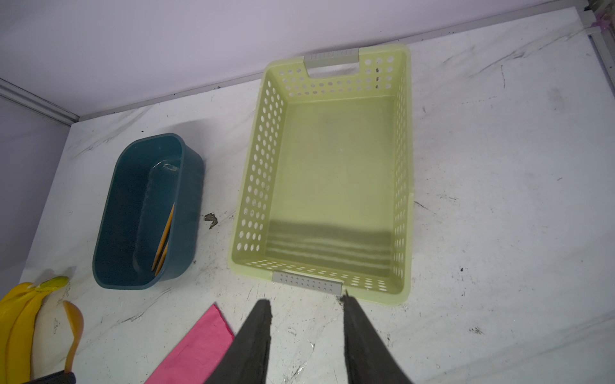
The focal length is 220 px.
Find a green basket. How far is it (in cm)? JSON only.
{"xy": [323, 228], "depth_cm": 32.7}
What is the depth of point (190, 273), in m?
0.377
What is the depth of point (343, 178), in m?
0.338
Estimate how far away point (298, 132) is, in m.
0.382
